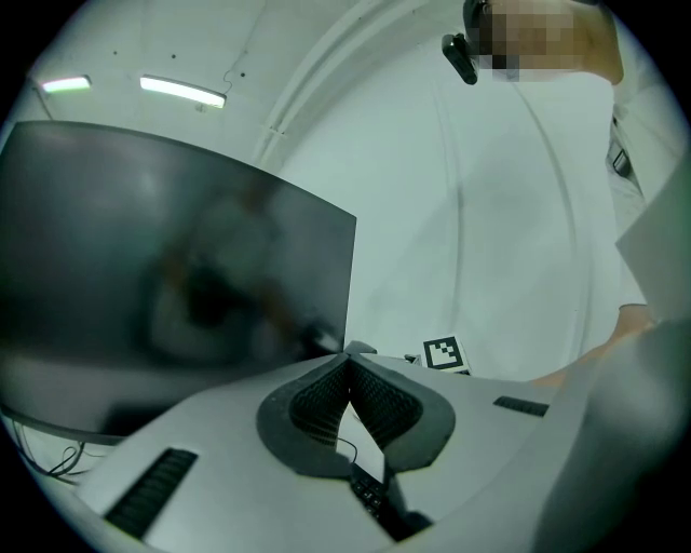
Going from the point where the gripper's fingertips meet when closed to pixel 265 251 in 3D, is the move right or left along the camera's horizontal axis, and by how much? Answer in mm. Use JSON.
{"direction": "left", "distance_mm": 109}

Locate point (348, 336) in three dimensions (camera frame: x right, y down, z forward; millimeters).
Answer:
(6, 254, 650)

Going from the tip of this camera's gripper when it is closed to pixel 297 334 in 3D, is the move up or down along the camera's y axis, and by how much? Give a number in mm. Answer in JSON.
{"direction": "down", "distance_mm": 33}

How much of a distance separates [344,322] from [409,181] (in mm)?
542

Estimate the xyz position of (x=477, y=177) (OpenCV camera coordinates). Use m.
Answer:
(0.371, -0.277, 0.345)

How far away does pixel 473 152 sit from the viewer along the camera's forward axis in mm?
349

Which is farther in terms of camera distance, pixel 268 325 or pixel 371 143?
pixel 371 143

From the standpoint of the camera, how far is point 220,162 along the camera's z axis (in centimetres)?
13.7

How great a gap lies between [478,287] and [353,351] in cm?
33.1

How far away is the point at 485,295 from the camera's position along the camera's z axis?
0.317 meters

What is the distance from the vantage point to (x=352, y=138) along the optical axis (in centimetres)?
88.1

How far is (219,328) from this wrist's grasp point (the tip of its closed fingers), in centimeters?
15.6

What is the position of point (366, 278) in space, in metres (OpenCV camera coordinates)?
(0.077, 0.011, 0.626)

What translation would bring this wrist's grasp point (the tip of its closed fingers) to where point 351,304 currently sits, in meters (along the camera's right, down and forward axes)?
(0.012, 0.066, 0.556)

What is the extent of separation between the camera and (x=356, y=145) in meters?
0.832

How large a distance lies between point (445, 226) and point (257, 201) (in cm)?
46.3

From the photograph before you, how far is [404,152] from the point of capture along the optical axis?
0.555 metres

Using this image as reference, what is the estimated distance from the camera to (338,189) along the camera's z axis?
0.894m

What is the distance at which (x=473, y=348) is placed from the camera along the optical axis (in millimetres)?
315

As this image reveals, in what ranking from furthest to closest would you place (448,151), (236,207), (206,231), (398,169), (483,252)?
1. (398,169)
2. (448,151)
3. (483,252)
4. (236,207)
5. (206,231)

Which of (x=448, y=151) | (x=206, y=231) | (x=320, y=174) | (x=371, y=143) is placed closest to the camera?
(x=206, y=231)

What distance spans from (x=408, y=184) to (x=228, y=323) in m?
0.648

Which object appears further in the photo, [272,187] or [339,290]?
[339,290]

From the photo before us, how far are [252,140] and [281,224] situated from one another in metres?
3.061

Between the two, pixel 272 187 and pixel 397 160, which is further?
pixel 397 160

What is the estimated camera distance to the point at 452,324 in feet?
1.198

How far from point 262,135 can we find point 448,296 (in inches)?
106.54
